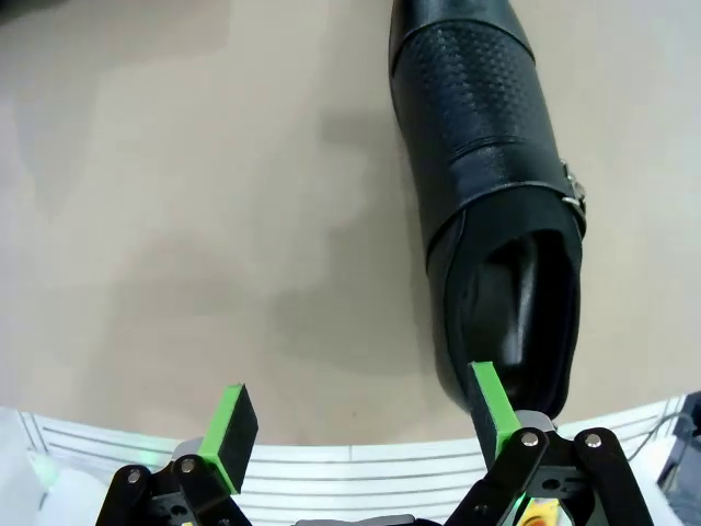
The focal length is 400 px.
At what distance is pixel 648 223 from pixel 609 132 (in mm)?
77

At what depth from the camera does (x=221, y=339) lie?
249 mm

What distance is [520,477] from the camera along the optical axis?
7.9 centimetres

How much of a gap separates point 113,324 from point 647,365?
0.428 meters

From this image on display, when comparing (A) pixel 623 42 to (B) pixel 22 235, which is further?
(B) pixel 22 235

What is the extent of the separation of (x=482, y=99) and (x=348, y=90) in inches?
3.37

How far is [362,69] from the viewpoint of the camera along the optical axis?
208 millimetres

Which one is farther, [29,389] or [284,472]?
[284,472]

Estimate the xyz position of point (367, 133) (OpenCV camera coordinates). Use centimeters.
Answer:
(0.8, -7.9, 21.8)

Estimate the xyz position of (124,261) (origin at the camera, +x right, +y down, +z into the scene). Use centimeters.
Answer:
(-15.1, -0.6, 23.3)

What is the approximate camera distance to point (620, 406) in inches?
10.98

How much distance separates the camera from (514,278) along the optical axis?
0.167 m

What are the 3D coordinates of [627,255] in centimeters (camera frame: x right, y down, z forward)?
(20.1, -1.1, 24.3)

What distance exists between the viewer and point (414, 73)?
173mm

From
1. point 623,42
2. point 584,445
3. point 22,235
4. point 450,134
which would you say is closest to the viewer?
point 584,445

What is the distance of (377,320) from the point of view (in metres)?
0.248

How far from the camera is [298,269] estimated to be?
23.8cm

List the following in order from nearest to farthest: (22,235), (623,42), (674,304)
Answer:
(623,42) → (22,235) → (674,304)

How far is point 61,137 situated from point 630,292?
1.395 feet

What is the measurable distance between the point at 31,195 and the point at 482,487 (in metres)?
0.315

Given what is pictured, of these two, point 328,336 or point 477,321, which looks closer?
point 477,321

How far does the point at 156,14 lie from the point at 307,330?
22.8 centimetres

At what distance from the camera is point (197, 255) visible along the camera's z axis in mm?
234
